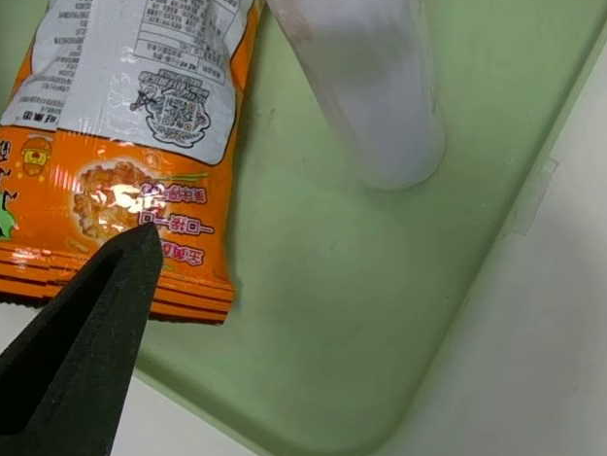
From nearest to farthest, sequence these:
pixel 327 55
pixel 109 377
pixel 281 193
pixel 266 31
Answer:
pixel 109 377 < pixel 327 55 < pixel 281 193 < pixel 266 31

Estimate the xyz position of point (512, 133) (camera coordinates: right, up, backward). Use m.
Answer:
(0.077, 0.035, -0.230)

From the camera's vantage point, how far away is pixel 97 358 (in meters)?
0.089

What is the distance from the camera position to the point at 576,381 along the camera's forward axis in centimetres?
19.8

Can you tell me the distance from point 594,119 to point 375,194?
8.5 centimetres

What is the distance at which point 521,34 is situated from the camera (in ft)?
0.793

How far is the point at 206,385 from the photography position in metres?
0.232

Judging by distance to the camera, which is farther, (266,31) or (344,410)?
(266,31)

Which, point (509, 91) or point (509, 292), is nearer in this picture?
point (509, 292)

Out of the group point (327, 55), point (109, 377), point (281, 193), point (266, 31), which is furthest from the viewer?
point (266, 31)

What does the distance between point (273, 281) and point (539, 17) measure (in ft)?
0.472

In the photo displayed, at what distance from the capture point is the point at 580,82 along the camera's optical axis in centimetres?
22.7

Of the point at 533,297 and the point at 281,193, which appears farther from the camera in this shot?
the point at 281,193

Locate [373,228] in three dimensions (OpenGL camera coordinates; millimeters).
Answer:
(26, 0, -234)

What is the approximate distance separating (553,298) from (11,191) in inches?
7.45

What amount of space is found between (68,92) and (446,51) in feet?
0.462

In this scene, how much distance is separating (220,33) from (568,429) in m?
0.185

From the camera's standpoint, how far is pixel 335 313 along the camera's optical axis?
22.7cm

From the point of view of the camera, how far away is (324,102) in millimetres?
183

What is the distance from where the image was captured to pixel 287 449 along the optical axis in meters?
0.216

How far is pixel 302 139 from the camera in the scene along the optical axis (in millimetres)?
254

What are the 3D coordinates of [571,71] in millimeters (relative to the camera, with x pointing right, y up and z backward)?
(100, 58, -232)

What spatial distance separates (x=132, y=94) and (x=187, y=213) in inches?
1.74
